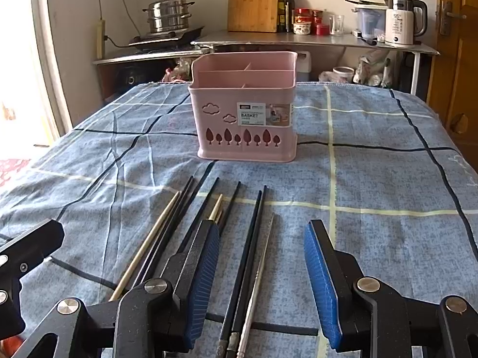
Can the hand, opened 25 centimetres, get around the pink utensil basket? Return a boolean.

True

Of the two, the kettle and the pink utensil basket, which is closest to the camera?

The pink utensil basket

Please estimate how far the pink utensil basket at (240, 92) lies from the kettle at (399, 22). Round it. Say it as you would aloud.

One hundred thirteen centimetres

